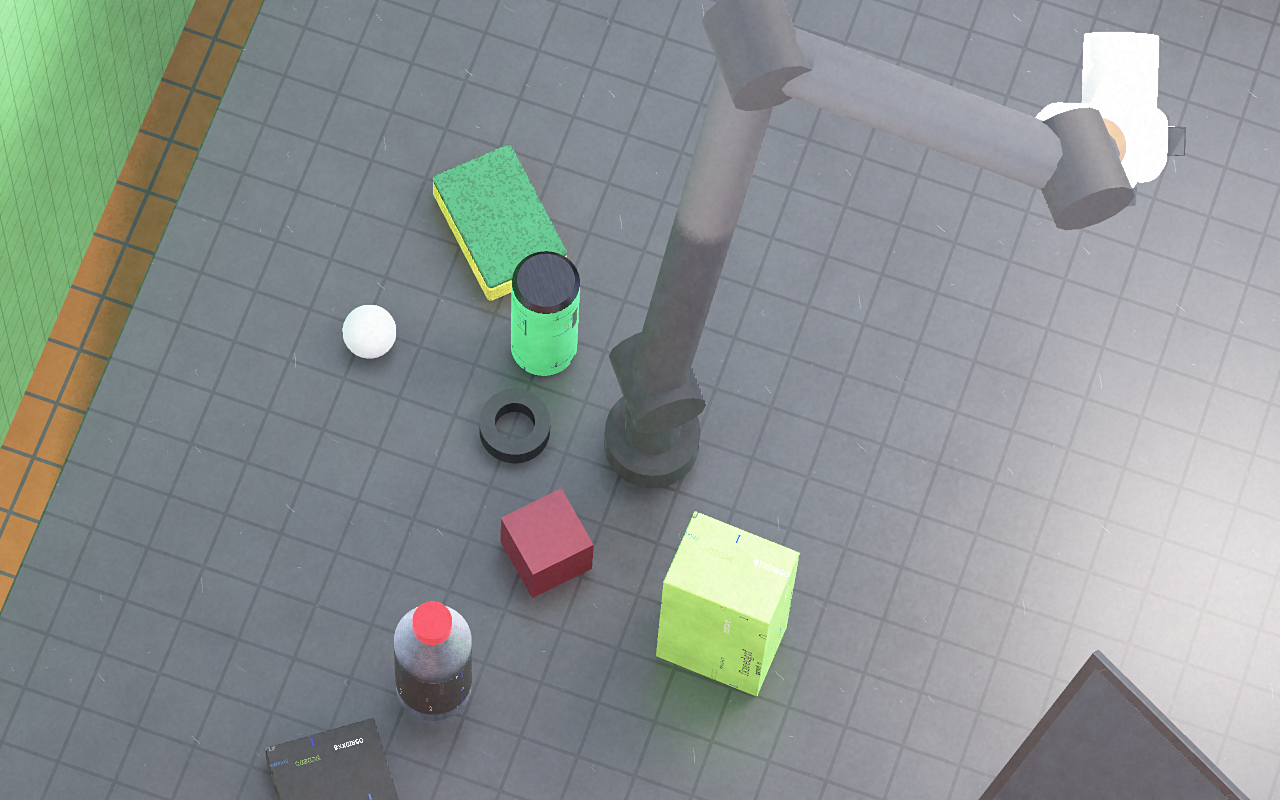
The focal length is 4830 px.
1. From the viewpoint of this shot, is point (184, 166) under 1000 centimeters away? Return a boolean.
true
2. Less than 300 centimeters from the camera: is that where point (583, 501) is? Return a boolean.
false
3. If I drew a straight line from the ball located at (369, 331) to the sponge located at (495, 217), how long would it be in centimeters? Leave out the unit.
14
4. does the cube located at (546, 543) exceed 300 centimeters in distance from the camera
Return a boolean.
true
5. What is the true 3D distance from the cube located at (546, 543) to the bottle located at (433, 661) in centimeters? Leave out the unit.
16
